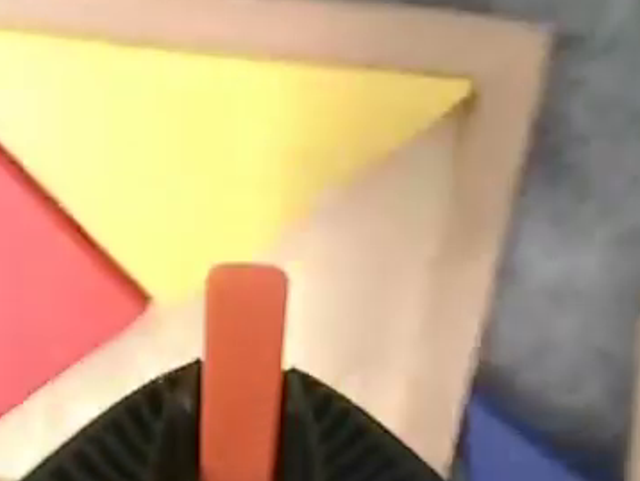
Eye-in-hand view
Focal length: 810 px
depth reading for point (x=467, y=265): 6.0 in
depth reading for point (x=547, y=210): 6.2 in
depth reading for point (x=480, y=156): 5.6 in
